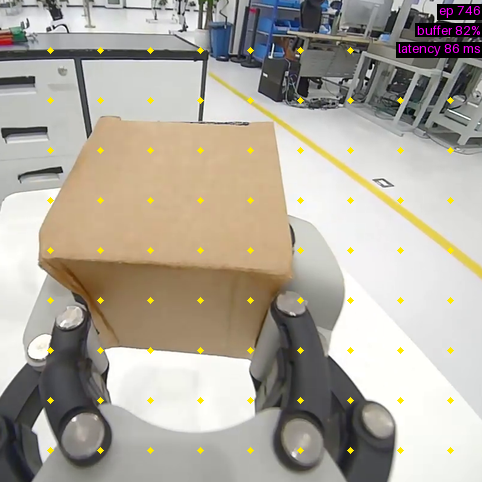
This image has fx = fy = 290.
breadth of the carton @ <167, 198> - 8.0 centimeters
